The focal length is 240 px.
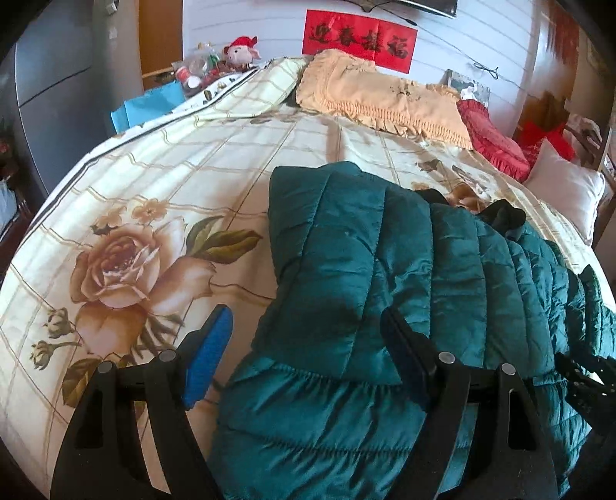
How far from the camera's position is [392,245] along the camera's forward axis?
15.5 centimetres

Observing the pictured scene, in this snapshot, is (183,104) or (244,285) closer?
(244,285)

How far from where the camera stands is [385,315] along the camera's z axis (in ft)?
0.335

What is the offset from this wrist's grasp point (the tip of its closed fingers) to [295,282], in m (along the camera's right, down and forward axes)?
(-0.006, -0.016, 0.016)

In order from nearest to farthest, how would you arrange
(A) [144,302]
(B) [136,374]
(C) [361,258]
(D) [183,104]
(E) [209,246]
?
(B) [136,374], (C) [361,258], (A) [144,302], (E) [209,246], (D) [183,104]

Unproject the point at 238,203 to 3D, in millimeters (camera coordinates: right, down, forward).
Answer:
(-80, -59, 278)

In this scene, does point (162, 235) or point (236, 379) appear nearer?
point (236, 379)

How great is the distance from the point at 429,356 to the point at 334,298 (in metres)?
0.073

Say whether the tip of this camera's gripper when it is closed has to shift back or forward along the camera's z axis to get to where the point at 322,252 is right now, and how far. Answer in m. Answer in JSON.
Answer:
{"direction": "forward", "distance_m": 0.022}

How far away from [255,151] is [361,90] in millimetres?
557

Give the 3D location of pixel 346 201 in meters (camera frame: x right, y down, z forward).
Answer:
(0.032, -0.039, 0.176)

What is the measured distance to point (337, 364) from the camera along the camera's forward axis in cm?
12.4

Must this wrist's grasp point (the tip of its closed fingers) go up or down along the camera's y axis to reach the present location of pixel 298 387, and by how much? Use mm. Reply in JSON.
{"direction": "down", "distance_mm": 43}

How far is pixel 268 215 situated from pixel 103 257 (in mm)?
208

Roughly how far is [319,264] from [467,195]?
339 millimetres

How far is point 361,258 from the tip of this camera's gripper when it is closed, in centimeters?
5.1

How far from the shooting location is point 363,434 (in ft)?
0.336

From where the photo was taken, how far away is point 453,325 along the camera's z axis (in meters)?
0.123

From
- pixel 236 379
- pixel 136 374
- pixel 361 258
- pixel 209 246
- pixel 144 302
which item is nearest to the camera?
pixel 136 374

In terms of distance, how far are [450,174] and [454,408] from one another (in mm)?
425

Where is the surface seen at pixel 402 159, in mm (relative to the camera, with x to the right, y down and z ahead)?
(188, -177, 403)

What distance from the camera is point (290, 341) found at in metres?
0.131

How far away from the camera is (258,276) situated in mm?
210

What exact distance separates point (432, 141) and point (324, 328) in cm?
80.4

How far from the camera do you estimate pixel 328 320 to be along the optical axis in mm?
133

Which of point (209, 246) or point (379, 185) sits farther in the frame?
point (209, 246)

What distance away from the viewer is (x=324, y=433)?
10.4 centimetres
